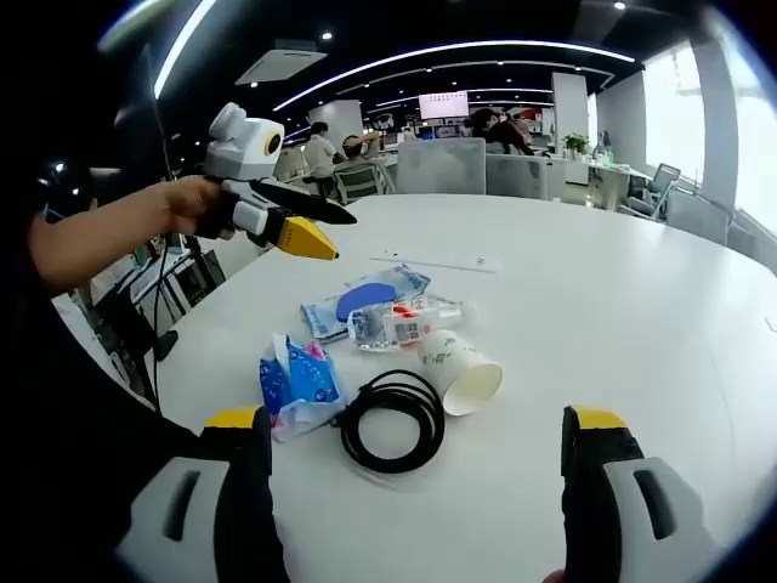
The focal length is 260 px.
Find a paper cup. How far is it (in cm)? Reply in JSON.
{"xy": [465, 377], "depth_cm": 23.7}
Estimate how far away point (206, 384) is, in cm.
33.2
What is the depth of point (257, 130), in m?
0.167
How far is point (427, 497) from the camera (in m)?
0.192
